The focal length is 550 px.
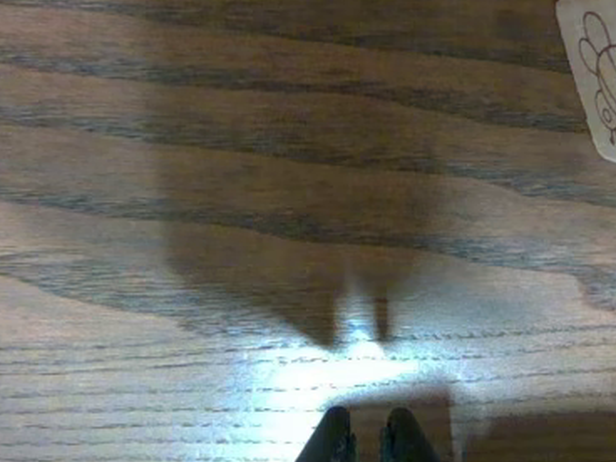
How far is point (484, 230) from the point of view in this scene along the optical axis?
10.1 cm

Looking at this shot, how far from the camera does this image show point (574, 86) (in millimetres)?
93

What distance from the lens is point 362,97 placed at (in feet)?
0.312

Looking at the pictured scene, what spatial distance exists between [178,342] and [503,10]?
0.280ft

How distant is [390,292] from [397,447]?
3.4cm

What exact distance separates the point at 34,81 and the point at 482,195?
0.080 m

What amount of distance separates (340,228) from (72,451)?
0.242 feet

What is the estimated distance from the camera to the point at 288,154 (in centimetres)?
9.8

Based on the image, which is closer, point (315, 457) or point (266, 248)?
point (315, 457)

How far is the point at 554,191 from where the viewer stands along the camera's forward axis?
3.86 inches

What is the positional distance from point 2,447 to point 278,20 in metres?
0.102

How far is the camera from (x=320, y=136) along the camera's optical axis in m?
0.097

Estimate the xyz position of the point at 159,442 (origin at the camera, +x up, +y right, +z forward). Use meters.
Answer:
(-0.044, -0.031, 0.116)

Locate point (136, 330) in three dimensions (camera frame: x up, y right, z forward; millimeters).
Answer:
(-19, -33, 109)

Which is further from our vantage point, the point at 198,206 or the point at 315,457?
the point at 198,206

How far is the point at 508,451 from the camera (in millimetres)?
114

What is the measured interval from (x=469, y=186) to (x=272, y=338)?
48 millimetres

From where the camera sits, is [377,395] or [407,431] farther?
[377,395]

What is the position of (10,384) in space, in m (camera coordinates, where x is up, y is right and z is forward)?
(-0.031, -0.059, 0.113)

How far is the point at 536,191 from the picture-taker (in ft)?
0.322

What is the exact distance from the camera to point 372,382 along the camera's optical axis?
0.110 meters
